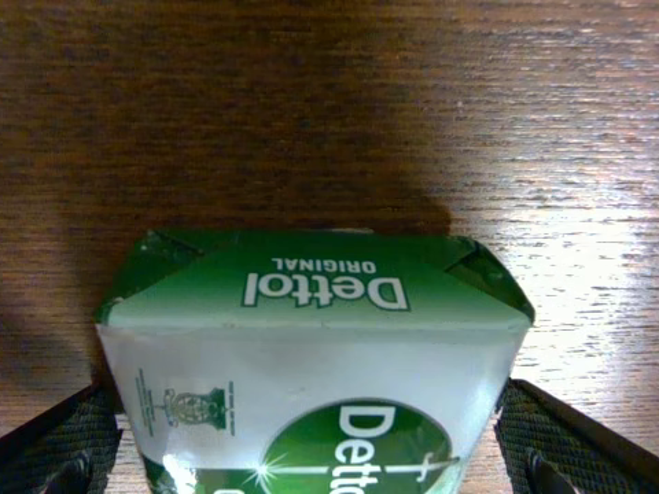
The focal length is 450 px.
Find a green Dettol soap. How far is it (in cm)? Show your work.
Location: (312, 347)
Endpoints: (109, 361), (512, 361)
Apparent size = 512 - 109 = 403 px
Real size ≈ 5.2 cm
Distance = focal length * real size / apparent size = 450 * 5.2 / 403 = 5.8 cm
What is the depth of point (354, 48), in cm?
6.1
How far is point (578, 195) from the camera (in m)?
0.074
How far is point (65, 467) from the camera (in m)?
0.077
